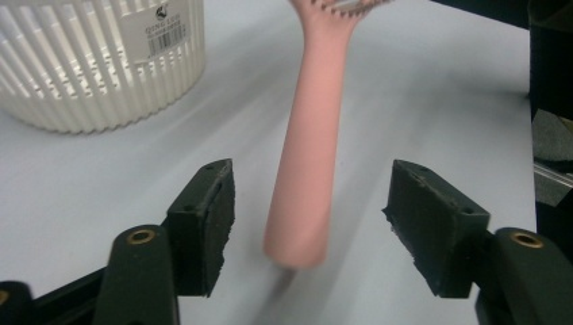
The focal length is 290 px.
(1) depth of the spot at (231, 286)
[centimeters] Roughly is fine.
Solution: 15 centimeters.
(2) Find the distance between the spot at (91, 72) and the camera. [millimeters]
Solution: 163 millimeters.
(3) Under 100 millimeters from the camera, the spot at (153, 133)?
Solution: Nope.
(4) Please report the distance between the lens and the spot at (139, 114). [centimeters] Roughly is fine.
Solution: 20 centimeters.
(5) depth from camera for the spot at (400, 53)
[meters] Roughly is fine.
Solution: 0.32 meters.
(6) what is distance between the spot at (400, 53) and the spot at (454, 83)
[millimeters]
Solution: 66 millimeters.
